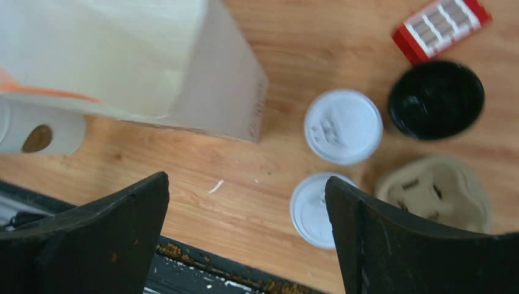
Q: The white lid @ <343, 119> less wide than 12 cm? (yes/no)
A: Yes
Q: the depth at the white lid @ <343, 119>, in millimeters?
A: Around 309 mm.
